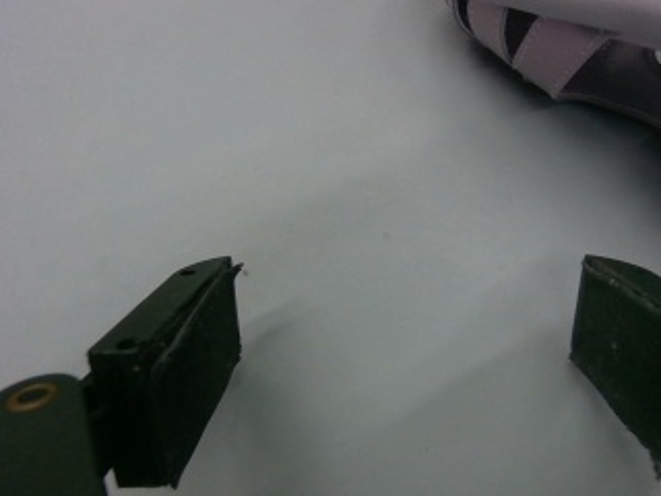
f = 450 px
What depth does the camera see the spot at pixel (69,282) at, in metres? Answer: 0.123 metres or so.
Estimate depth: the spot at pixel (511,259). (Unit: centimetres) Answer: Looks like 11.4 centimetres.
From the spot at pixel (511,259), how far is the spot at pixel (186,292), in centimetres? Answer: About 8.1 centimetres, straight-line.
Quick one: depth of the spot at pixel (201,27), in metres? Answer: Somewhere near 0.174 metres.
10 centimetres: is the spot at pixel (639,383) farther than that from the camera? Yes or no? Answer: No
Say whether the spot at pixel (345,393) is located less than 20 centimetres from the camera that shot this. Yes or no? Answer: Yes
